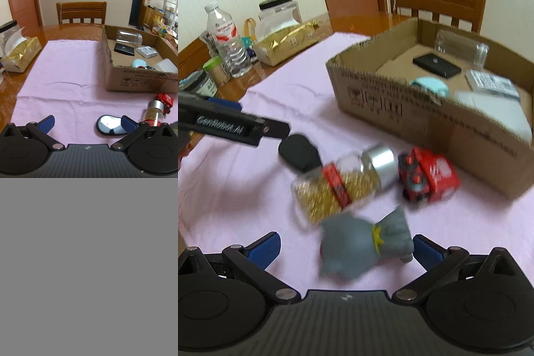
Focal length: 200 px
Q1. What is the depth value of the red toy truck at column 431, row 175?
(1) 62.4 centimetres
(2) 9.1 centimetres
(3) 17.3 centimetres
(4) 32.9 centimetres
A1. (3)

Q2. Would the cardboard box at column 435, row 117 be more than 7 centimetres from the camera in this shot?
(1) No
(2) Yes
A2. (2)

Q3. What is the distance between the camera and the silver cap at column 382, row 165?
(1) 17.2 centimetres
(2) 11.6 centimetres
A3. (1)

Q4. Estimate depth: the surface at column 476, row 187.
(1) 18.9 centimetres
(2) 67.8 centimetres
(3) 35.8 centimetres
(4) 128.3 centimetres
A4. (1)

